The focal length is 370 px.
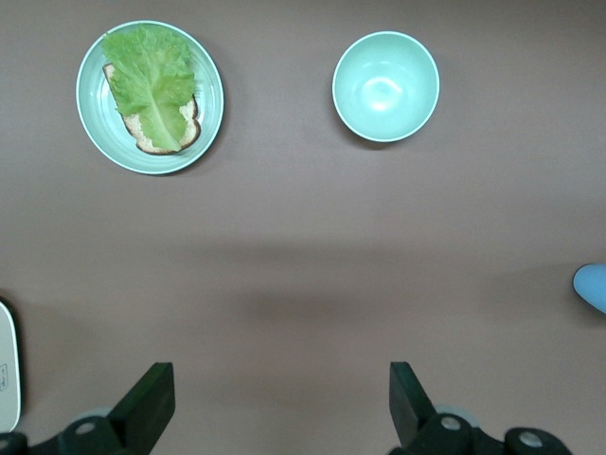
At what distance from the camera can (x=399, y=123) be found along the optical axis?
498 millimetres

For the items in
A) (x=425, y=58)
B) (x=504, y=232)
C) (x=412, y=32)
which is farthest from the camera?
(x=504, y=232)

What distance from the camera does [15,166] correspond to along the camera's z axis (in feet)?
1.75

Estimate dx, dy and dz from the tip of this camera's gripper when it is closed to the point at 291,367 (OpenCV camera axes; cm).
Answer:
(-1.3, 15.0, 41.0)

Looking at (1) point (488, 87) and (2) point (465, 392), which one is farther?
(2) point (465, 392)

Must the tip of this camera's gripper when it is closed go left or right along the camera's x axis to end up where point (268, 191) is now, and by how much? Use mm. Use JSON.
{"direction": "left", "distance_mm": 44}

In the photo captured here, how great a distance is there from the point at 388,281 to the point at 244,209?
240 mm

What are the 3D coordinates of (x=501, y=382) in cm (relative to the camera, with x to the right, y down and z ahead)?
(30.9, 23.9, 57.6)

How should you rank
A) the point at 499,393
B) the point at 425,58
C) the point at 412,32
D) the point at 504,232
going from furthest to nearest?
the point at 499,393
the point at 504,232
the point at 412,32
the point at 425,58

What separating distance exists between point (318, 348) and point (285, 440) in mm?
169

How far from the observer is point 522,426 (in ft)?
1.92

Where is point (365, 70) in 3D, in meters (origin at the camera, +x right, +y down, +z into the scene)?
(0.079, -0.216, 0.492)

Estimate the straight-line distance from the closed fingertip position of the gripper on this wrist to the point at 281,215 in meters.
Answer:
0.39

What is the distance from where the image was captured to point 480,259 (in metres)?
0.55

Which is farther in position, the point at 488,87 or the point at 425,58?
the point at 488,87

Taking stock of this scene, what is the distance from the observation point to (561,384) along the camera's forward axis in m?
0.57

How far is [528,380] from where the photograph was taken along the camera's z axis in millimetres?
575

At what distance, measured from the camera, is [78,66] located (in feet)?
1.68

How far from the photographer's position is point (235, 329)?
1.858ft

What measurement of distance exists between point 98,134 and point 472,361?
0.65 m

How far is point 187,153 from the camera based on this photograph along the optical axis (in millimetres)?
520

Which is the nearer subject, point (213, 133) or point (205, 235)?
point (213, 133)

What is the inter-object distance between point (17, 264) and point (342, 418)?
21.98 inches

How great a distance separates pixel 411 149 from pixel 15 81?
57.0 centimetres

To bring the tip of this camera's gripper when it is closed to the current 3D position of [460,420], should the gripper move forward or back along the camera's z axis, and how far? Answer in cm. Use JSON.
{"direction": "back", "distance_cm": 6.0}

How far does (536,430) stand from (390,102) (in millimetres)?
471

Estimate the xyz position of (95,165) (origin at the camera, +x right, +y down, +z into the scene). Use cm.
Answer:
(-30.8, -9.7, 53.2)
